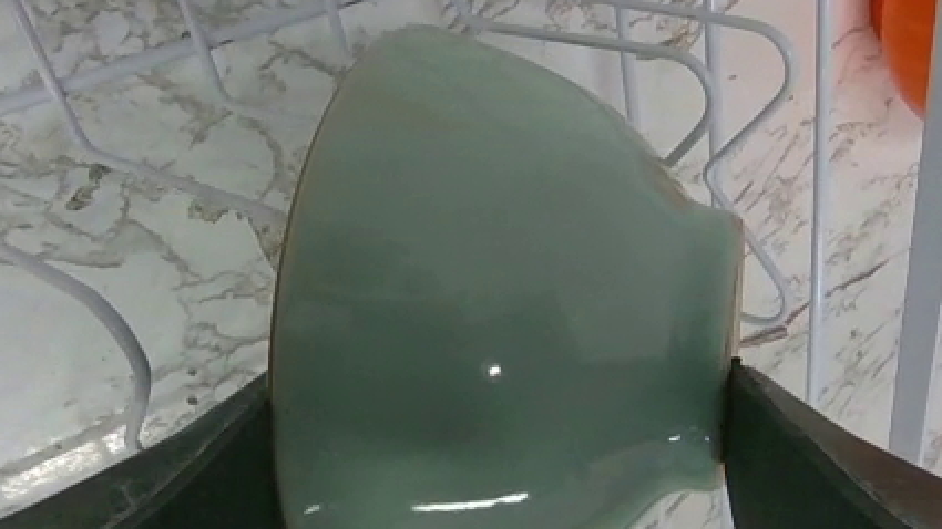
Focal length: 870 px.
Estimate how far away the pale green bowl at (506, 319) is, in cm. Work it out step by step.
Actual size ≈ 7.0 cm
Opposite edges: (276, 316), (728, 363)
Size in the image = √((728 - 276)² + (363 - 316)²) = 454 px
Distance from the camera = focal length × actual size / size in the image = 870 × 7.0 / 454 = 13.4 cm
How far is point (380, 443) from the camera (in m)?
0.12
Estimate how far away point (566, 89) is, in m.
0.15
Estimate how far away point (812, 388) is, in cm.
40.2
